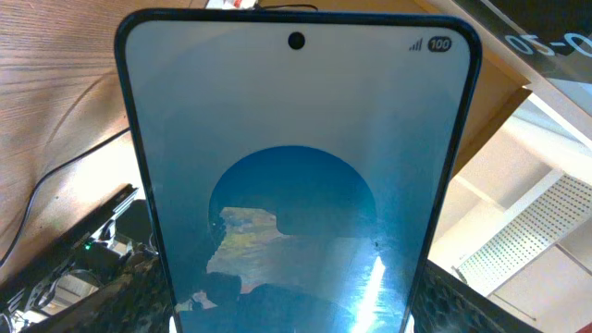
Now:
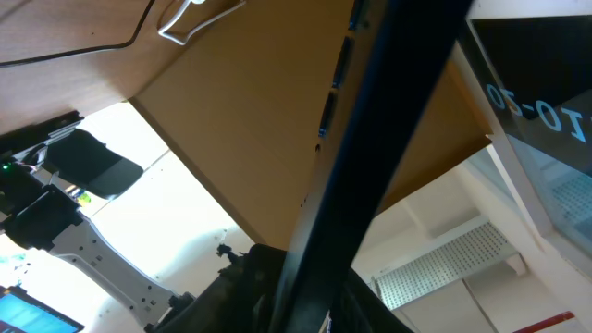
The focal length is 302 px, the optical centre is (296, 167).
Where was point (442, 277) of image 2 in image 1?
[531, 248]
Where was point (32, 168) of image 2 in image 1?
[108, 243]
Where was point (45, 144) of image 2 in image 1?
[113, 219]
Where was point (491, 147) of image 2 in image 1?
[533, 96]
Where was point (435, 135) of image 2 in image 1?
hidden
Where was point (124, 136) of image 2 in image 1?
hidden
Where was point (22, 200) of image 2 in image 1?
[107, 271]
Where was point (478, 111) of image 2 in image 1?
[505, 65]
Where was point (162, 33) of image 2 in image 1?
hidden
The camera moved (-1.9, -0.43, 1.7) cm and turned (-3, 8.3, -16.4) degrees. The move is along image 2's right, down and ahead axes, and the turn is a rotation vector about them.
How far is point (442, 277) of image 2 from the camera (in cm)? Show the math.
Match in image 1: (531, 248)
Lens distortion: small
With the camera's turn undone = (531, 248) rotated by (3, -8.3, 16.4) degrees = (439, 276)
Disparity in x = 439 - 442 = -3 px, too small to triangulate
Estimated depth ≈ 277.4 cm
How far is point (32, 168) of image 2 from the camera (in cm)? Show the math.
Match in image 1: (108, 243)
Lens distortion: small
With the camera's turn undone = (108, 243) rotated by (3, -8.3, 16.4) degrees = (29, 166)
Disparity in x = 29 - 32 = -3 px, too small to triangulate
Estimated depth ≈ 49.6 cm
